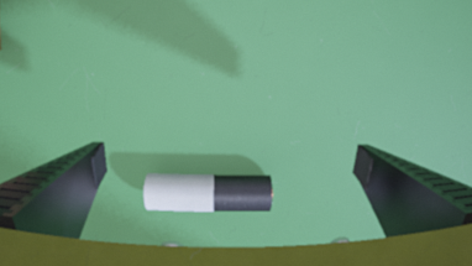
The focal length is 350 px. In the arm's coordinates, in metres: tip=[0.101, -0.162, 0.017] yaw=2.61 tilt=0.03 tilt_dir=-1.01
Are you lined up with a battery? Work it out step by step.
Battery: at (208, 192)
Spot straight below the gripper: (230, 121)
Gap right in the image ≈ -0.012 m
Gap up in the image ≈ -0.034 m
Image right, in the arm's axes = (cos(yaw), sin(yaw)) = (cos(2.61), sin(2.61)) = (-0.862, 0.507)
Image up, in the arm's axes = (-sin(yaw), cos(yaw)) = (-0.507, -0.862)
Move = gap right * image right + gap up * image up = -0.012 * (-0.862, 0.507) + (-0.034) * (-0.507, -0.862) = (0.028, 0.023) m
New position = tip + move = (0.101, -0.162) + (0.028, 0.023) = (0.129, -0.139) m
Distance to move = sqrt(0.028^2 + 0.023^2) = 0.036 m
Lined up (within 0.02 m)? 0.036 >= 0.02, so no
